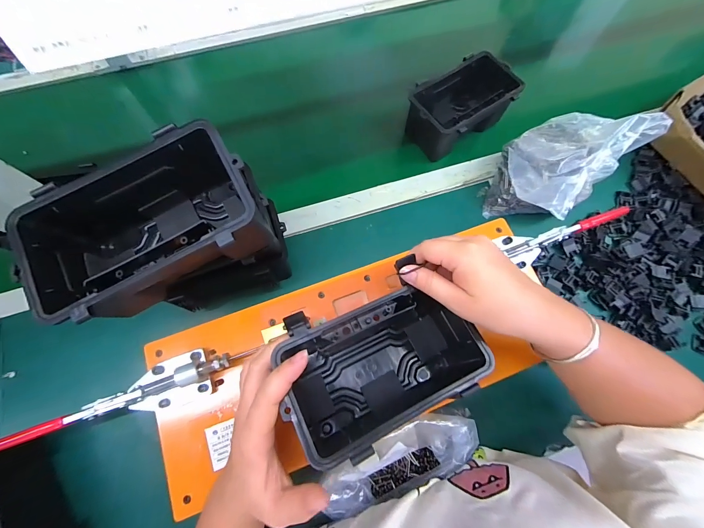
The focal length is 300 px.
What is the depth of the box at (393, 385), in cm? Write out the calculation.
Edges: (300, 442), (475, 327)
Real size ~ 19.8 cm
Size in pixels = sqrt((475 - 300)**2 + (442 - 327)**2) = 209 px
Distance = focal length * real size / size in pixels = 300 * 19.8 / 209 = 28.4 cm
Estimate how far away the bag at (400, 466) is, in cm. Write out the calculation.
Edges: (325, 489), (476, 425)
Real size ~ 17.6 cm
Size in pixels = sqrt((476 - 325)**2 + (489 - 425)**2) = 164 px
Distance = focal length * real size / size in pixels = 300 * 17.6 / 164 = 32.2 cm
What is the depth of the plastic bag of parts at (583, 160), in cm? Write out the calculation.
Edges: (484, 217), (670, 118)
Real size ~ 30.3 cm
Size in pixels = sqrt((670 - 484)**2 + (217 - 118)**2) = 211 px
Distance = focal length * real size / size in pixels = 300 * 30.3 / 211 = 43.1 cm
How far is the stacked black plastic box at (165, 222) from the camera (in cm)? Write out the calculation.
Edges: (24, 289), (273, 203)
Real size ~ 22.6 cm
Size in pixels = sqrt((273 - 24)**2 + (289 - 203)**2) = 263 px
Distance = focal length * real size / size in pixels = 300 * 22.6 / 263 = 25.8 cm
